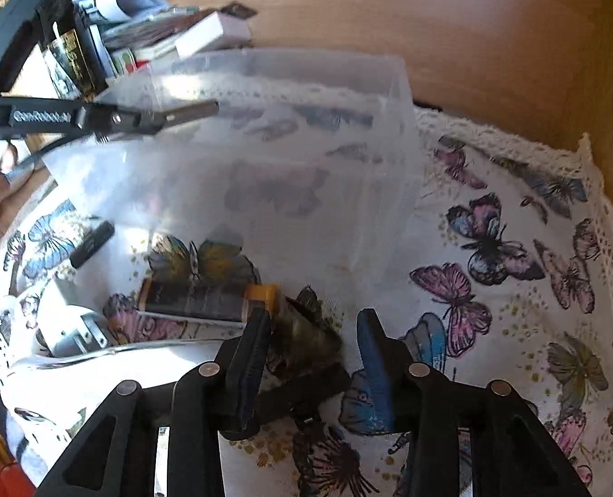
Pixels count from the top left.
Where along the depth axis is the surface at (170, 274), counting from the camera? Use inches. 5.8 inches
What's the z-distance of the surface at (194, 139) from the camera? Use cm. 23.4 centimeters
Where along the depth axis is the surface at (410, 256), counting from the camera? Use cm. 15.4 centimeters
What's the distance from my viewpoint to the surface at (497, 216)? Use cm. 17.2 centimeters
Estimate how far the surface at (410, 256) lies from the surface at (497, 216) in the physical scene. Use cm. 8.9 centimeters
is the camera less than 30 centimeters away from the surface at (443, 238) yes
